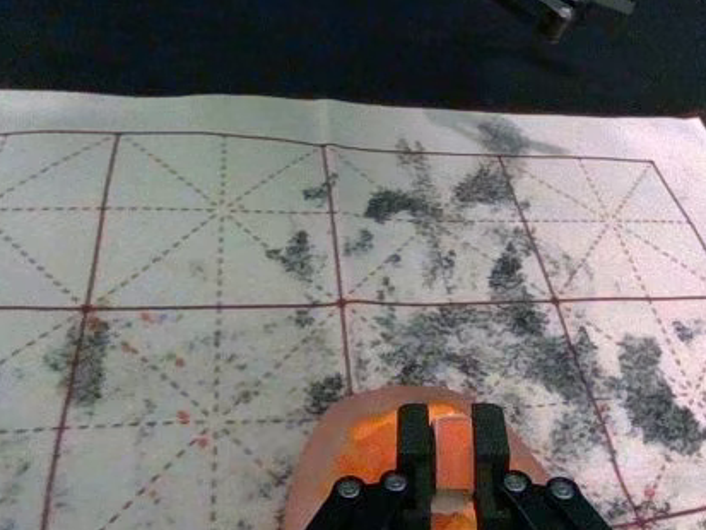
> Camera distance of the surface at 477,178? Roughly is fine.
~348 mm
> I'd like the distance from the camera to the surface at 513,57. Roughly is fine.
~429 mm
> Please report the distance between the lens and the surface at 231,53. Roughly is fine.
~385 mm
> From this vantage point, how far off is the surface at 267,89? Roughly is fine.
~369 mm
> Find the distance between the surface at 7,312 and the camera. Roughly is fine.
~263 mm
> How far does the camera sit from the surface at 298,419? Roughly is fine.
~251 mm
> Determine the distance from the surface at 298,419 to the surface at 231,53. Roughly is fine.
~228 mm
